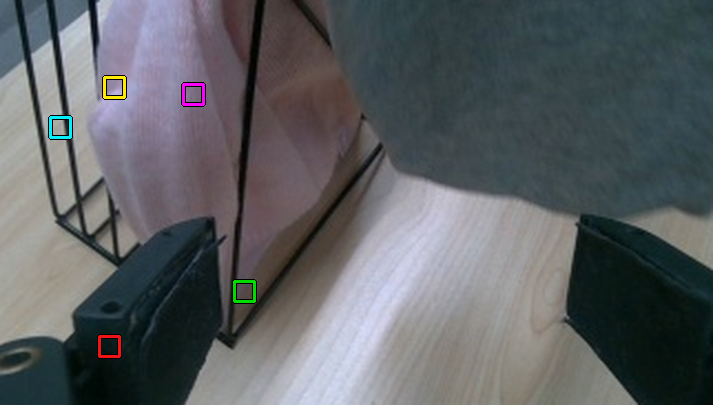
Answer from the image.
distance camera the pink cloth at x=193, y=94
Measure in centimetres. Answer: Around 15.2cm
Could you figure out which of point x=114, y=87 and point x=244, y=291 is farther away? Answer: Point x=244, y=291
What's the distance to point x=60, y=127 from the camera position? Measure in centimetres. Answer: Around 37.2cm
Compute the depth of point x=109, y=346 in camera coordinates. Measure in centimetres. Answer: Around 6.3cm
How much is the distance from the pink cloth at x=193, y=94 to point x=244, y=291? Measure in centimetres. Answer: Around 16.6cm
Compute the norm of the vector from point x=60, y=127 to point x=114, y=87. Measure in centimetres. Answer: Around 24.7cm
